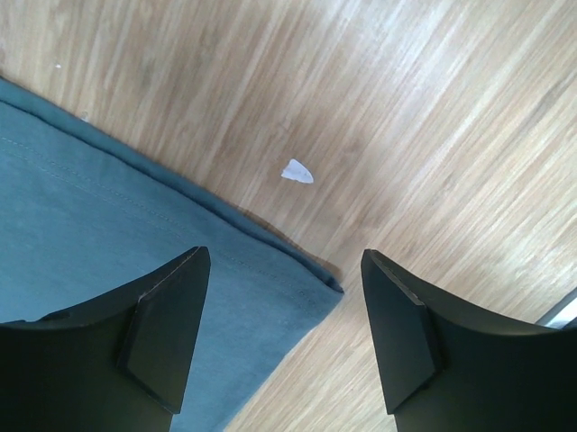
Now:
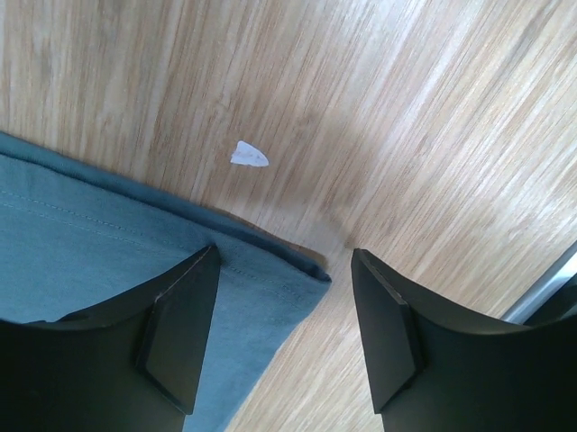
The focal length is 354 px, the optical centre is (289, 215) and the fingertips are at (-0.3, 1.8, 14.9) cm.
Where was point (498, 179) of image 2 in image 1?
[510, 221]
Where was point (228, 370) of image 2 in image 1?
[237, 369]
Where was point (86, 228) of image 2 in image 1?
[139, 216]
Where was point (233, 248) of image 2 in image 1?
[261, 252]
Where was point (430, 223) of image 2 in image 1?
[446, 253]
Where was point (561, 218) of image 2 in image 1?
[564, 263]
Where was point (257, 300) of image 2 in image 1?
[274, 302]
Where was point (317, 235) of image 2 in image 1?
[345, 251]
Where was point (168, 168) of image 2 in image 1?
[226, 175]
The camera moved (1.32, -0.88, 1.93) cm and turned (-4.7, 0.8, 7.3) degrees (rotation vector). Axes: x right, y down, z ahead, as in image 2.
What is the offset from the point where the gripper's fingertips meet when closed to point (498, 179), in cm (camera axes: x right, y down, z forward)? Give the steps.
Same point in image 1: (510, 221)
Lens distortion: small
Corrected for the turn = (510, 221) rotated by (4.7, -0.8, -7.3) degrees = (501, 164)
Parallax in y = 164 - 179 = -15 px
Pixels from centre = 164 - 215 = -51 px
Depth = (focal length · move down - pixels from centre · move ahead) / parallax = (354 · (-0.88) - (-51) · 1.93) / (-15) = (-311.52 - (-98.43)) / (-15) = -213.09 / (-15) = 14.2 cm
Right of the camera = (x - centre x) · depth / focal length = (498 - 289) · 14.2 / 354 = 8.4 cm
Down from the camera = (y - centre y) · depth / focal length = (179 - 215) · 14.2 / 354 = -1.4 cm
Offset = (right, down, depth) - fingertips = (8.4, -1.4, 14.2) - (-0.3, 1.8, 14.9) = (8.7, -3.2, -0.7) cm
Between the fingers? no
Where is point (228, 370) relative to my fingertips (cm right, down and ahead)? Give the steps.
Same point in image 1: (237, 369)
Lens distortion: small
Corrected for the turn = (237, 369) rotated by (4.7, -0.8, -7.3) degrees = (251, 341)
Parallax in y = 341 - 370 = -29 px
Pixels from centre = 341 - 215 = 126 px
Depth = (focal length · move down - pixels from centre · move ahead) / parallax = (354 · (-0.88) - 126 · 1.93) / (-29) = (-311.52 - 243.18) / (-29) = -554.7 / (-29) = 19.1 cm
Right of the camera = (x - centre x) · depth / focal length = (228 - 289) · 19.1 / 354 = -3.3 cm
Down from the camera = (y - centre y) · depth / focal length = (370 - 215) · 19.1 / 354 = 8.4 cm
Offset = (right, down, depth) - fingertips = (-3.3, 8.4, 19.1) - (-0.3, 1.8, 14.9) = (-3.0, 6.6, 4.2) cm
Between the fingers? no
